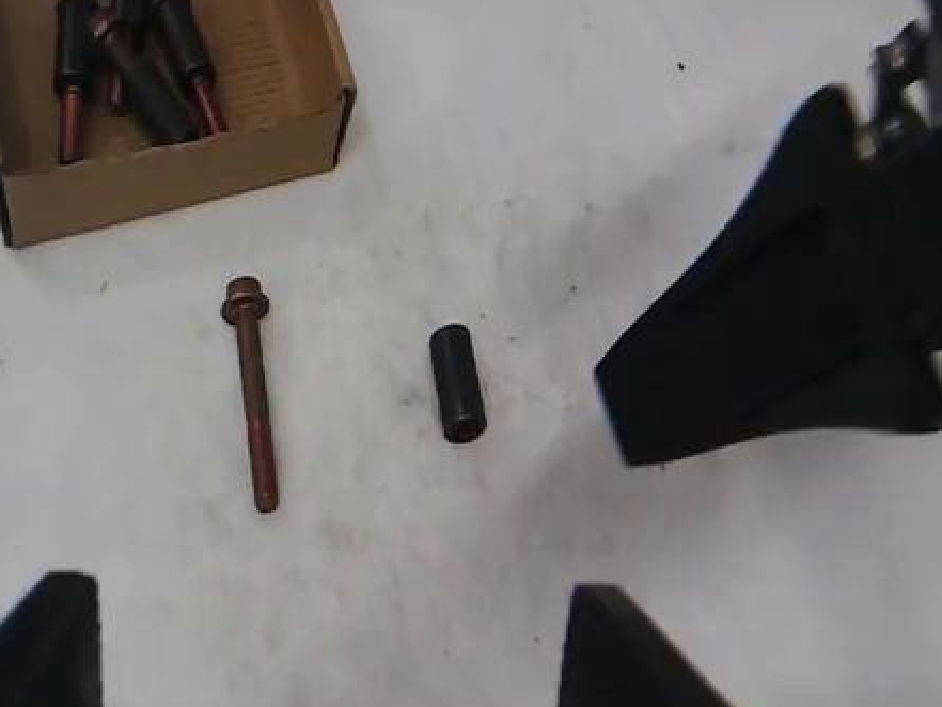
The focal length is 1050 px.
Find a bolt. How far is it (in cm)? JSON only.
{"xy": [257, 404], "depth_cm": 35.2}
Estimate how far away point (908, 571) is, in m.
0.359
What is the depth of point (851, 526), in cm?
36.5
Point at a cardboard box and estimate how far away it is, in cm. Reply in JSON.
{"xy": [174, 180], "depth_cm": 36.9}
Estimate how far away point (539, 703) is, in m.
0.333
